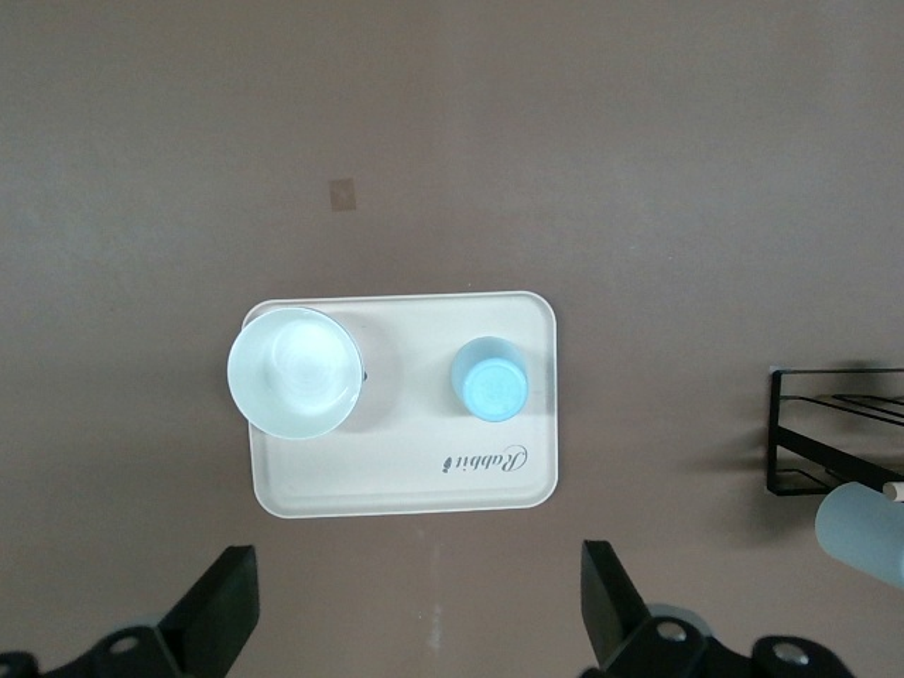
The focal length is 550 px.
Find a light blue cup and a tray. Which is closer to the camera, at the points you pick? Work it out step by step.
Light blue cup: at (488, 366), depth ≈ 43.2 cm
Tray: at (410, 452), depth ≈ 55.5 cm
Comparison: 43.2 < 55.5
Closer to the camera: light blue cup
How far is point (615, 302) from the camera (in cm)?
54.5
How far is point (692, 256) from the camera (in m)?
0.541
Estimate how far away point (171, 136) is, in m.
0.513
